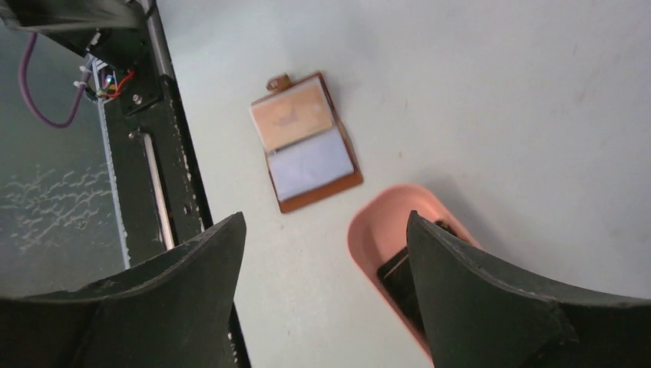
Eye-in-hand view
### How far does the arm still need to advance before the fingertips are even with the pink tray at pixel (378, 224)? Answer in mm. Number only.
109

### left or right of the jaws: the card holder at pixel (288, 141)
left

### To grab the pink tray at pixel (378, 224), do I steer left or right?
right

